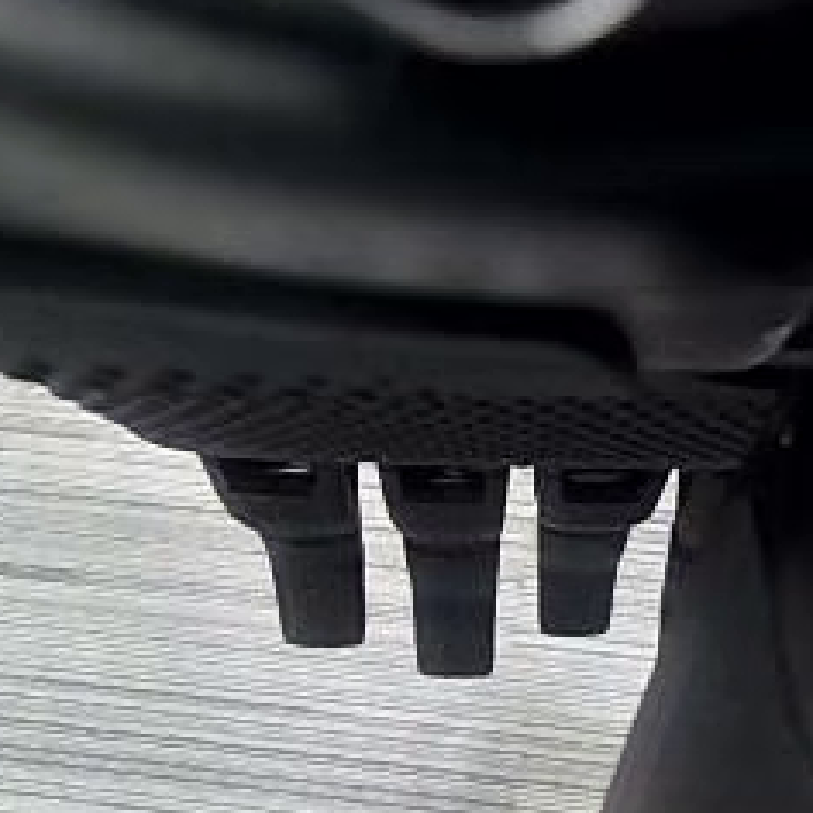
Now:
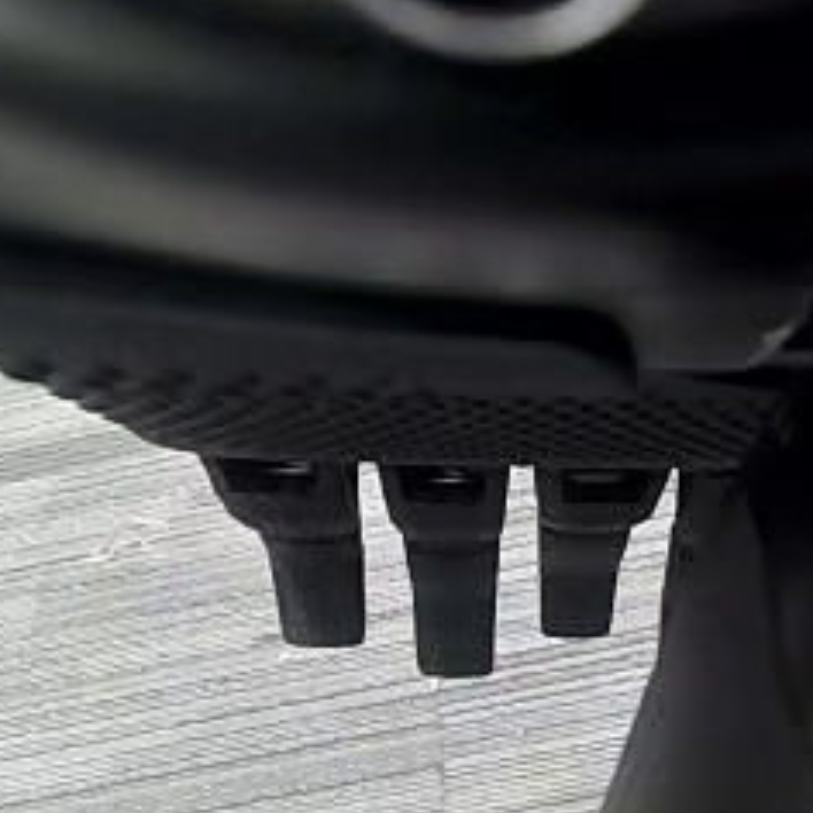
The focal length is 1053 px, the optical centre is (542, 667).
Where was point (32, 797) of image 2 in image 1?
[167, 502]
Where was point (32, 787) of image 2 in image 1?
[168, 493]
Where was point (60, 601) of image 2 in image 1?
hidden
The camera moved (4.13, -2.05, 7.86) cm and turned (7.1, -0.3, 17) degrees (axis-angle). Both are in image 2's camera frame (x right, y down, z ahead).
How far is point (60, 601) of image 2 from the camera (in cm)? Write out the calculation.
In image 1: hidden, so can't triangulate
Depth ~ 64.9 cm
